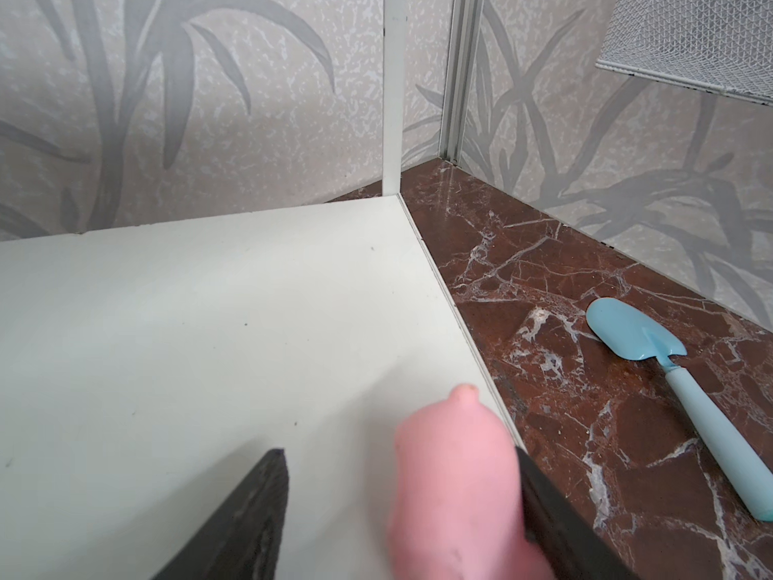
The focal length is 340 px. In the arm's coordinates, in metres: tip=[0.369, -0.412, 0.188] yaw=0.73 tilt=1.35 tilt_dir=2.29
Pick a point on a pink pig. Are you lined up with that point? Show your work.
Pink pig: pixel (453, 492)
Spot straight below the gripper: (391, 491)
Error right in the picture ≈ 0.013 m
Error up in the picture ≈ -0.011 m
Picture right, in the arm's axes = (cos(yaw), sin(yaw)) = (cos(0.73), sin(0.73)) = (0.745, 0.667)
Picture up, in the arm's axes = (-sin(yaw), cos(yaw)) = (-0.667, 0.745)
Move = error right × picture right + error up × picture up = 0.013 × (0.745, 0.667) + (-0.011) × (-0.667, 0.745) = (0.017, 0.000) m
Target = tip + move = (0.369, -0.412) + (0.017, 0.000) = (0.386, -0.412) m
Length of the move = √(0.017² + 0.000²) = 0.017 m
Lined up (within 0.02 m)? 0.017 < 0.02, so yes
